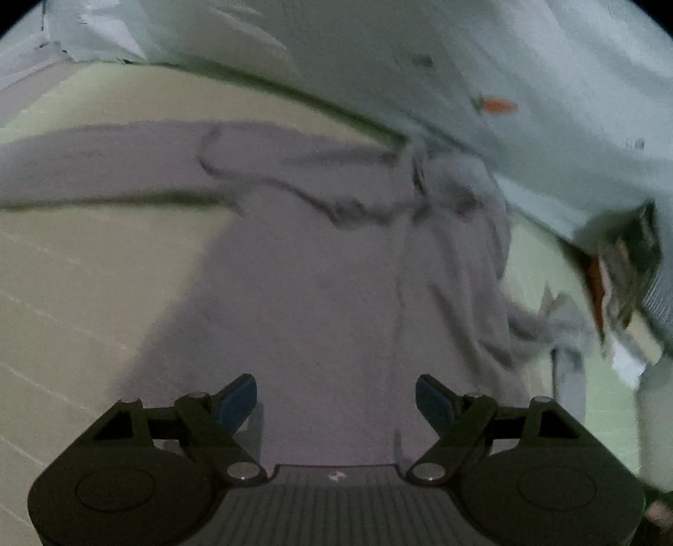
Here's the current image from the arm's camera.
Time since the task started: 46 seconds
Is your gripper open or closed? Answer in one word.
Open
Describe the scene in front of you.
A greyish-purple long-sleeved garment lies spread out on a pale surface with faint lines. Behind it is a pale, wrinkled sheet with a small orange mark, and some mixed items sit at the right edge. My black gripper is visible along the bottom of the view.
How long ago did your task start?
The task started 46 seconds ago.
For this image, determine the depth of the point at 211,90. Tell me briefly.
About 329 mm from the camera.
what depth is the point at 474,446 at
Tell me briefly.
Depth: 69 mm.
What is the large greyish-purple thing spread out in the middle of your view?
It is a long-sleeved garment, like a shirt, laid out flat.
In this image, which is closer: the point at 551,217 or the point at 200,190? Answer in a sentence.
The point at 200,190 is nearer the lens.
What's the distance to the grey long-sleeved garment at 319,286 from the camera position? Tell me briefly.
About 229 mm.
